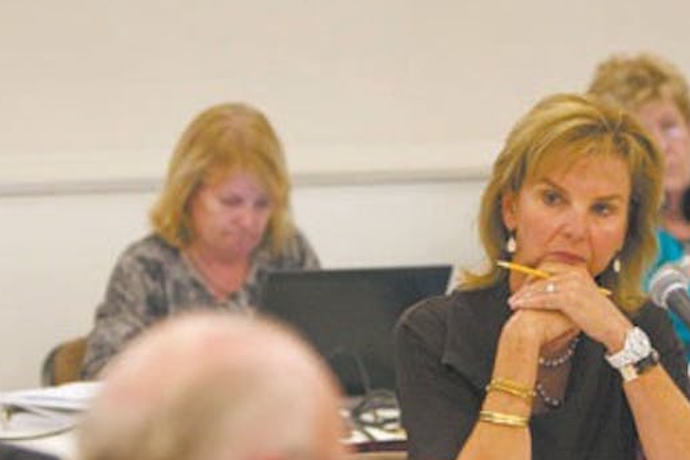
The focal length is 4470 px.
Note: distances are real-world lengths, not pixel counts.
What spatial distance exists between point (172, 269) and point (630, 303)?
425 centimetres

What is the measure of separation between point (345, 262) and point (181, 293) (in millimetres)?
1938

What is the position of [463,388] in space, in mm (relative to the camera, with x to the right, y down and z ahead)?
(192, 258, 7253)

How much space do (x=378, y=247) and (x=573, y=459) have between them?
20.8 ft

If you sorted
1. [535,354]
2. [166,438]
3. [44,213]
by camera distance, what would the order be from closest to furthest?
[166,438] < [535,354] < [44,213]

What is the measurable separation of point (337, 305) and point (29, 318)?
3177 mm

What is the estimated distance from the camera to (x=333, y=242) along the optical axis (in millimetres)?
13494

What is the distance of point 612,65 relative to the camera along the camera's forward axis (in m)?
12.4

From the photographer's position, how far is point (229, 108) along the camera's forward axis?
11.9 m

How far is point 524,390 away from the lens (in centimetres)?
703

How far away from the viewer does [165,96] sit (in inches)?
529

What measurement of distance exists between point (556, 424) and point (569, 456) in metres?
0.06

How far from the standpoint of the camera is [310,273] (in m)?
10.0

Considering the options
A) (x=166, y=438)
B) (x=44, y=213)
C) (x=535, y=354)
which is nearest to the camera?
(x=166, y=438)

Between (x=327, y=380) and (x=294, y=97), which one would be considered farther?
(x=294, y=97)

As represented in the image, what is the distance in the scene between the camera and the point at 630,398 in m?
7.23

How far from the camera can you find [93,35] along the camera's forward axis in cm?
1329

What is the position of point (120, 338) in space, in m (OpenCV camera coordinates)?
(-0.56, 0.27, 11.23)

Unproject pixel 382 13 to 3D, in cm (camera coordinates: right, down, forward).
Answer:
(11, -67, 1378)

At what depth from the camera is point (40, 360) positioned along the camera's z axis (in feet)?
43.2

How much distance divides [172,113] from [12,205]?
0.66m

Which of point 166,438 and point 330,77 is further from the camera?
point 330,77
